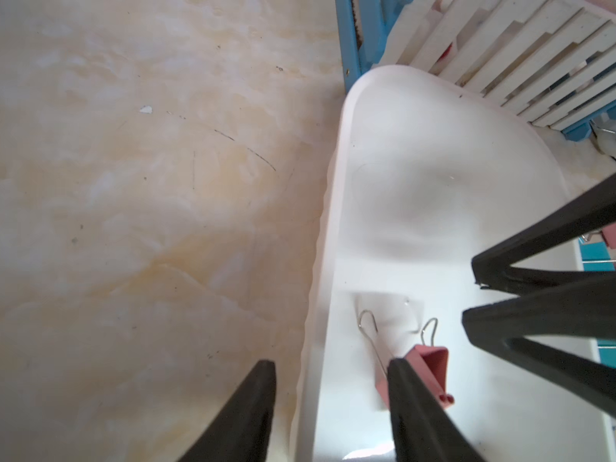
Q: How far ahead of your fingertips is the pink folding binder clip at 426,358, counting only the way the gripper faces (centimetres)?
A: 2.9 centimetres.
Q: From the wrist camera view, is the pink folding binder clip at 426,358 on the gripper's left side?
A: No.
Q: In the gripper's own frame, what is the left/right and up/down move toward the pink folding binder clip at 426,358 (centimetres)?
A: 5.2 centimetres right / 2.9 centimetres down.
